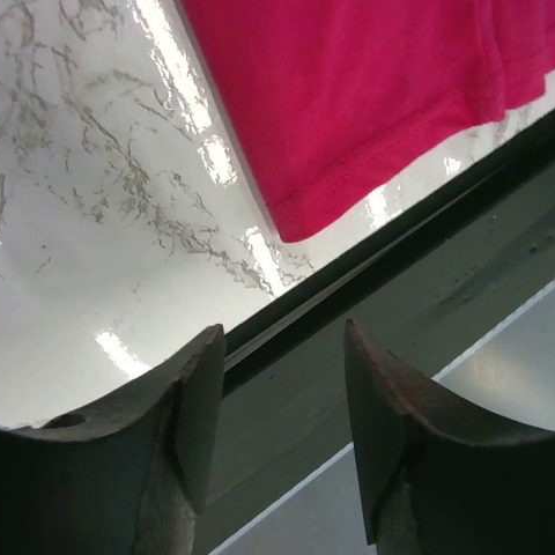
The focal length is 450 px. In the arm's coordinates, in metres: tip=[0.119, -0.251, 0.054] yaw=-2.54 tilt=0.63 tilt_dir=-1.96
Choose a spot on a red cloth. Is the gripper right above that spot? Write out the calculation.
Red cloth: pixel (340, 89)
Going straight down, the gripper lands at: (223, 275)
Offset right in the image ≈ 0.047 m
Offset up in the image ≈ 0.067 m
Image right, in the arm's axes = (cos(yaw), sin(yaw)) = (cos(-2.54), sin(-2.54)) = (-0.824, -0.566)
Image up, in the arm's axes = (-sin(yaw), cos(yaw)) = (0.566, -0.824)
Move = offset right * image right + offset up * image up = 0.047 * (-0.824, -0.566) + 0.067 * (0.566, -0.824) = (-0.001, -0.082) m
New position = tip + move = (0.119, -0.251) + (-0.001, -0.082) = (0.118, -0.333) m
Length of the move = sqrt((-0.001)^2 + (-0.082)^2) = 0.082 m
Lined up (within 0.02 m)? 0.082 >= 0.02, so no
